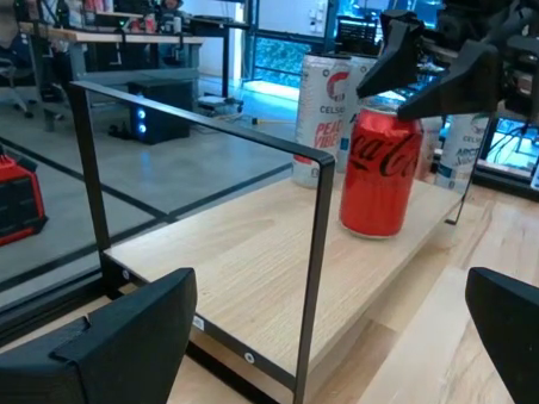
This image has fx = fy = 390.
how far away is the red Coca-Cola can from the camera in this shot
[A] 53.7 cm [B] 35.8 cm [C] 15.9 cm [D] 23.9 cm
B
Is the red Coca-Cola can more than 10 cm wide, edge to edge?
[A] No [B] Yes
A
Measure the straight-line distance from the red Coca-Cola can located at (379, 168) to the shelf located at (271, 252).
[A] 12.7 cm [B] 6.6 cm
A
